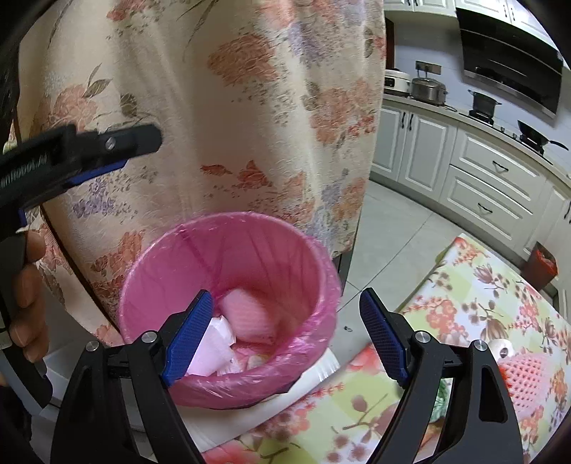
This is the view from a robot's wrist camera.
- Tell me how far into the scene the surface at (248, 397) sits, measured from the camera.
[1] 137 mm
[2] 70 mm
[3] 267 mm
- [1] 137 mm
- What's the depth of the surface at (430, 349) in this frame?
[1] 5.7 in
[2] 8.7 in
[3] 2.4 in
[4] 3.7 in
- [3] 2.4 in
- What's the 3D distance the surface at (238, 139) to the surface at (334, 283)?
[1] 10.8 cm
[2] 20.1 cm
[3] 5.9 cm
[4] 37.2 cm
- [2] 20.1 cm
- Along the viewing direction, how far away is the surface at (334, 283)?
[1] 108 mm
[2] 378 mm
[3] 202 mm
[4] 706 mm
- [3] 202 mm
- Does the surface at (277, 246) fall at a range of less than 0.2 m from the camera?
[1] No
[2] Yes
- [1] No
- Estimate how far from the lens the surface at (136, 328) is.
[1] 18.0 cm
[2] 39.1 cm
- [1] 18.0 cm
